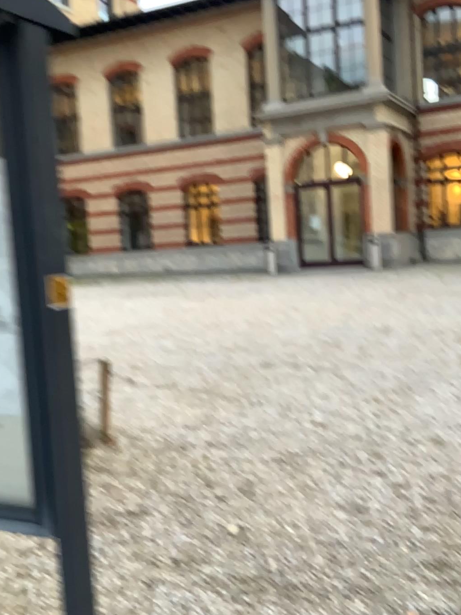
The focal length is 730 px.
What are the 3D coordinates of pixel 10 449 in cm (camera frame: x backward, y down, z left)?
(-169, 33, 51)

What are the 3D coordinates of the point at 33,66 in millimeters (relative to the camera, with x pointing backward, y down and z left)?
(-1567, -525, 428)

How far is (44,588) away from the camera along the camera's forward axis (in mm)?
3096

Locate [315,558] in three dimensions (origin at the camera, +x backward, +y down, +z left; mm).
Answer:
(-3276, 1114, -378)

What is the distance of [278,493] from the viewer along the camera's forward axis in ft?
13.2

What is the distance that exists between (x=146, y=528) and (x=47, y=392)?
224 cm

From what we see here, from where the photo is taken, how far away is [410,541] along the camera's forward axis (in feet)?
11.2

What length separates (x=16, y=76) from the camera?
1.54 m

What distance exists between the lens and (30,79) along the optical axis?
5.12ft

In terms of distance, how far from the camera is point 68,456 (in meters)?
1.61

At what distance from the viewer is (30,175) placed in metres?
1.56

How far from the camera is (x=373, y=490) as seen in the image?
159 inches

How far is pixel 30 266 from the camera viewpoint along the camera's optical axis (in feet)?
5.23
